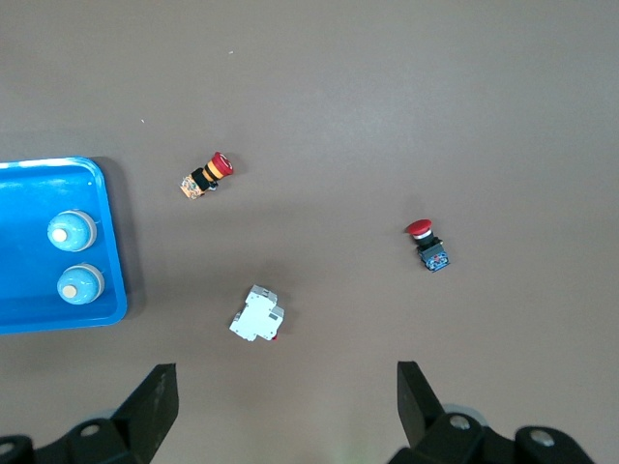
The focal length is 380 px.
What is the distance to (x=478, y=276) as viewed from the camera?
61.4cm

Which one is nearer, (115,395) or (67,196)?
(67,196)

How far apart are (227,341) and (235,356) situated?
30 mm

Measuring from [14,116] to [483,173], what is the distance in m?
0.718

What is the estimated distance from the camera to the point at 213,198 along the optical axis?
58.5 cm

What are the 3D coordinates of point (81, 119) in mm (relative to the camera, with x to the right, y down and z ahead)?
(-347, -172, 559)

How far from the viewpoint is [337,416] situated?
2.174 ft

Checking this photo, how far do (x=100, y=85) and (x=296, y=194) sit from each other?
0.333 metres

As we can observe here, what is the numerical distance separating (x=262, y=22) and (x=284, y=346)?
50.6cm

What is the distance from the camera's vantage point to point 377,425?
667 millimetres

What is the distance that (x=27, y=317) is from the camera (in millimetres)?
604

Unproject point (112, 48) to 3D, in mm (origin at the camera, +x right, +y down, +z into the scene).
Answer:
(-290, -269, 540)

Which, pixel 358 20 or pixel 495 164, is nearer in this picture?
pixel 358 20

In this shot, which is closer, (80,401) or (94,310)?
(94,310)

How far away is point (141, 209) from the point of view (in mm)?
587

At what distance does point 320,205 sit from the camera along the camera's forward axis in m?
0.588

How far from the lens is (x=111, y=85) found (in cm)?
55.0
